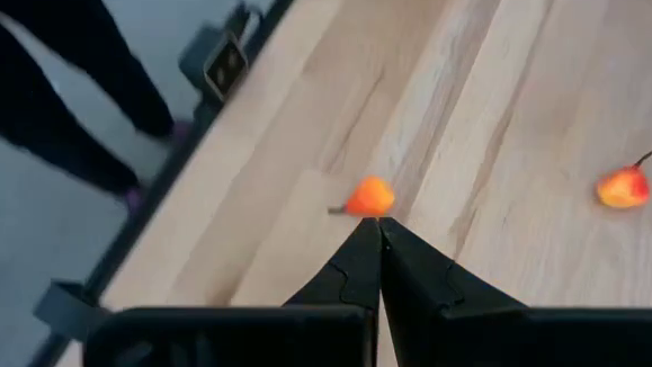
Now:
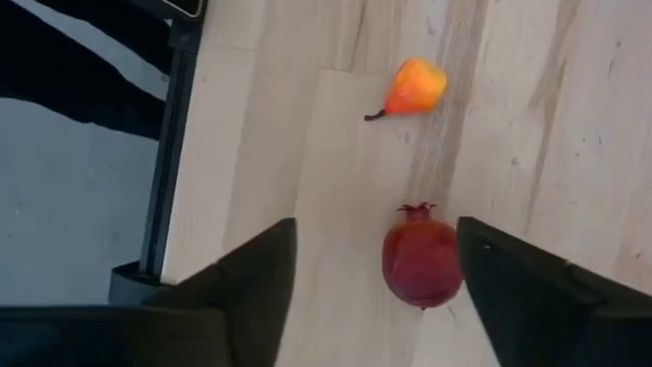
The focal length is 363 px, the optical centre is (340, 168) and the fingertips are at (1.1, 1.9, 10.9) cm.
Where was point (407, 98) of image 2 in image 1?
[364, 202]
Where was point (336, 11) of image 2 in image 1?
[328, 130]
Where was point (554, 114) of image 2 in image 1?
[464, 241]
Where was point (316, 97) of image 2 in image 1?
[296, 185]
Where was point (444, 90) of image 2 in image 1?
[392, 204]
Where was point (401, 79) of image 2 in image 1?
[363, 188]
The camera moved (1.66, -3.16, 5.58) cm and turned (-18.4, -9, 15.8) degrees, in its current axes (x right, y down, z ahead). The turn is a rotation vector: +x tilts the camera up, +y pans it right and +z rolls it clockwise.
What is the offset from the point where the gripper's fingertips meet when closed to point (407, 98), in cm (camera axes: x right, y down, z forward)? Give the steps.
Match in image 1: (364, 202)
Lens distortion: small
With the camera's turn undone = (364, 202) rotated by (18.4, 9, -15.8) degrees = (416, 68)
Parallax in y = 68 − 98 = -30 px
Pixels from centre = 68 − 168 = -100 px
Depth = (focal length × move down − pixels from centre × move ahead) ÷ parallax = (363 × (-3.16) − (-100) × 5.58) ÷ (-30) = (-1147.08 − (-558)) ÷ (-30) = -589.08 ÷ (-30) = 19.6 cm
Right of the camera = (x − centre x) × depth ÷ focal length = (407 − 340) × 19.6 ÷ 363 = 3.6 cm
Down from the camera = (y − centre y) × depth ÷ focal length = (98 − 168) × 19.6 ÷ 363 = -3.8 cm
From the fingertips = (right, down, depth) − fingertips = (3.6, -3.8, 19.6) − (1.1, 1.9, 10.9) = (2.5, -5.7, 8.7) cm
Would the fingertips close on that exact spot? no
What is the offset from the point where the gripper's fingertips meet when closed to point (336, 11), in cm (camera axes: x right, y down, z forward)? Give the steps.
Match in image 1: (328, 130)
Lens distortion: small
With the camera's turn undone = (328, 130) rotated by (18.4, 9, -15.8) degrees = (358, 1)
Parallax in x = 358 − 336 = 22 px
Pixels from centre = 358 − 340 = 18 px
Depth = (focal length × move right − pixels from centre × move ahead) ÷ parallax = (363 × 1.66 − 18 × 5.58) ÷ 22 = (602.58 − 100.44) ÷ 22 = 502.14 ÷ 22 = 22.8 cm
Right of the camera = (x − centre x) × depth ÷ focal length = (336 − 340) × 22.8 ÷ 363 = -0.3 cm
Down from the camera = (y − centre y) × depth ÷ focal length = (11 − 168) × 22.8 ÷ 363 = -9.9 cm
From the fingertips = (right, down, depth) − fingertips = (-0.3, -9.9, 22.8) − (1.1, 1.9, 10.9) = (-1.4, -11.8, 11.9) cm
Would the fingertips close on that exact spot? no
